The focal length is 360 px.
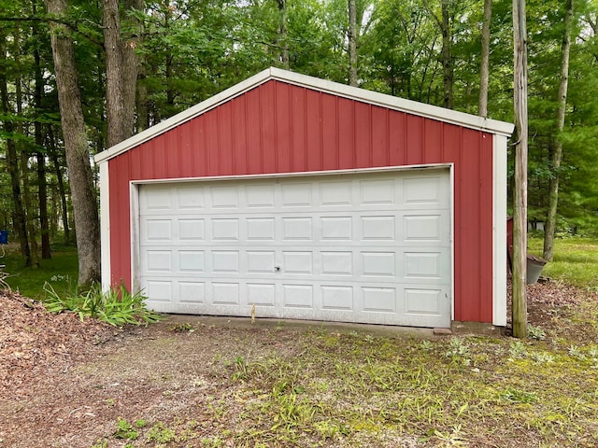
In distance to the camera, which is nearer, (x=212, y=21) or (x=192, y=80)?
(x=212, y=21)

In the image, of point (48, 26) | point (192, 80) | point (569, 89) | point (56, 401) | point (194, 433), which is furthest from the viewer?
point (192, 80)

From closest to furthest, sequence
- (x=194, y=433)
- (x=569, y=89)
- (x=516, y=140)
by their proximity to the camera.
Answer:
(x=194, y=433) → (x=516, y=140) → (x=569, y=89)

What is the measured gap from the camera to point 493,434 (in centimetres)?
232

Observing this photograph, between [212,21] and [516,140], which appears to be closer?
[516,140]

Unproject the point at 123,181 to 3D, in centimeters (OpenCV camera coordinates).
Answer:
(-264, -64, 546)

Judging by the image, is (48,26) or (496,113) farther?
(496,113)

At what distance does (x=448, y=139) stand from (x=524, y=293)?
196cm

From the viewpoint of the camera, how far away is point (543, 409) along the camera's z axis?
8.56ft

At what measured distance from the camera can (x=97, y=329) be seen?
447 centimetres

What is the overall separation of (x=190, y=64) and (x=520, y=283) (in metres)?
9.61

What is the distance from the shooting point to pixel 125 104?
22.6 feet

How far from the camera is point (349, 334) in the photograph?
439cm

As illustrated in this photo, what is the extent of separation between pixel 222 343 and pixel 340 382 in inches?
65.0

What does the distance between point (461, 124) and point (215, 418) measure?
3.92 meters

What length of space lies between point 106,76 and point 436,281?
21.4ft

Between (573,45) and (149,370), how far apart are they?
11.4m

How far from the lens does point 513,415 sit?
253 cm

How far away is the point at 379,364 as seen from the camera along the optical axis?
3461mm

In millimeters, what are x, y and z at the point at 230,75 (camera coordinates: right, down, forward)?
(-2041, -4429, 10758)

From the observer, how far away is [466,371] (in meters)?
3.26

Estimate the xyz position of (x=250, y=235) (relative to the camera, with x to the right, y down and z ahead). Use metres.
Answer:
(-0.69, 0.17, 5.17)

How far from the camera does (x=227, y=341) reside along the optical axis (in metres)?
4.28
